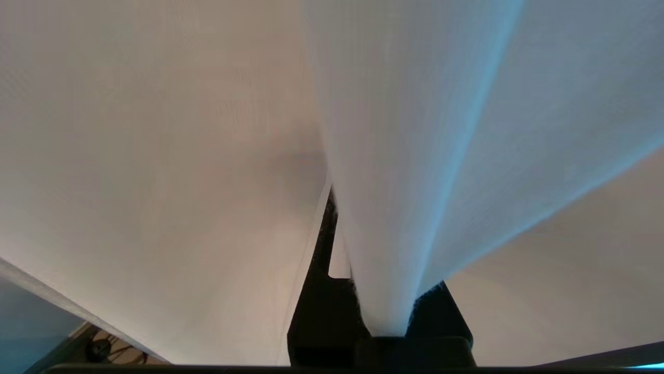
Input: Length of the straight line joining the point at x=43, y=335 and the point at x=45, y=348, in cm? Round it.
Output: Approximately 6 cm.
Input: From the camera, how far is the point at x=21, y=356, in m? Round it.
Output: Approximately 0.85 m.
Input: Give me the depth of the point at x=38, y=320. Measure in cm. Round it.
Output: Approximately 81 cm.
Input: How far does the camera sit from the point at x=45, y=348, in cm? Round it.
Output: Approximately 87 cm.
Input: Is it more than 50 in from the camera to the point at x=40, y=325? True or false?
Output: False.
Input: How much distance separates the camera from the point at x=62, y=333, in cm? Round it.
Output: Approximately 86 cm.
